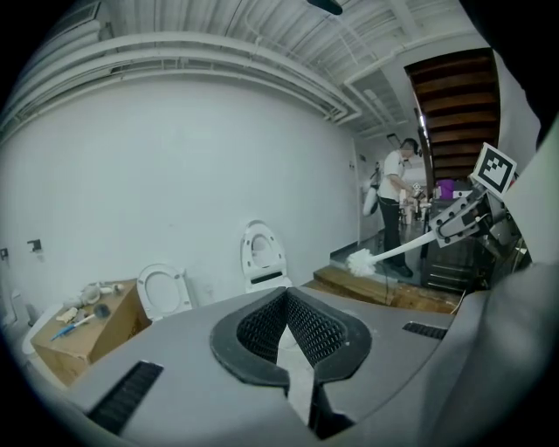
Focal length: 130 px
What's the depth of the point at (316, 268) in this frame? [m] Return JSON. -> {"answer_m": 1.84}
What distance separates the point at (285, 124) from the camera? [m] Return JSON. -> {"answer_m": 1.38}
So how far away from us is the point at (302, 227) in this picture? [m] Return JSON. -> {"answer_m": 1.62}
What is the distance between the camera and the point at (317, 165)? [m] Return JSON. -> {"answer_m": 1.70}
From the viewpoint of this shot, is the point at (324, 130) under 1 m away? Return JSON. -> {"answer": false}
Can you tell how far the point at (269, 266) is from the camera? [m] Return JSON. -> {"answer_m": 1.16}
What's the depth of the point at (274, 272) in this frame? [m] Return JSON. -> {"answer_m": 1.20}
